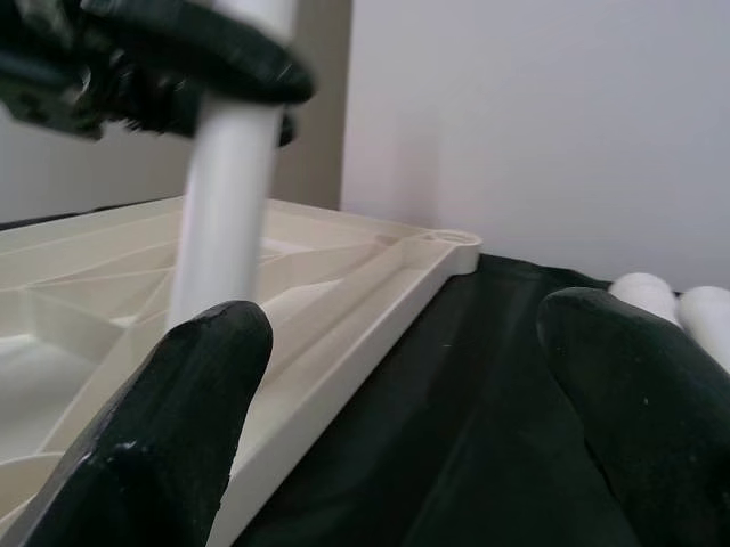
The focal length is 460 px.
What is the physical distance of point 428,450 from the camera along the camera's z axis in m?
0.210

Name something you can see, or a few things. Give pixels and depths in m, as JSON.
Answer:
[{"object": "leg", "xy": [228, 204], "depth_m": 0.152}]

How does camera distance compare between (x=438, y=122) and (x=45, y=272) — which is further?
(x=438, y=122)

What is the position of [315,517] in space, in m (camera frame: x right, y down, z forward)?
(-0.019, 0.094, 0.174)

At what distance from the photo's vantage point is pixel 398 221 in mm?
571

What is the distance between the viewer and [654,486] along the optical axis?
0.064 metres

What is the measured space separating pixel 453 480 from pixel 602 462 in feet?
0.431

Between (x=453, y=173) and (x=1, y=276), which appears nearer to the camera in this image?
(x=1, y=276)

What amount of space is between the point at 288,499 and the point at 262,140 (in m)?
0.137

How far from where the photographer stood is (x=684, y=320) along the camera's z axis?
13.17 inches

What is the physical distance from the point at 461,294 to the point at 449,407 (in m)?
0.171

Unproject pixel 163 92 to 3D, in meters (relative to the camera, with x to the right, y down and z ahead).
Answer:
(-0.077, -0.066, 0.175)

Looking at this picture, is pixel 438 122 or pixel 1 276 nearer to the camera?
pixel 1 276

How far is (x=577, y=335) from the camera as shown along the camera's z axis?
0.086 meters

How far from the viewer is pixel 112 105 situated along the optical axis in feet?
0.558

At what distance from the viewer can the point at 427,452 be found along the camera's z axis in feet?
0.686

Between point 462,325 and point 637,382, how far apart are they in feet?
0.897

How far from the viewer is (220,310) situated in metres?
0.088
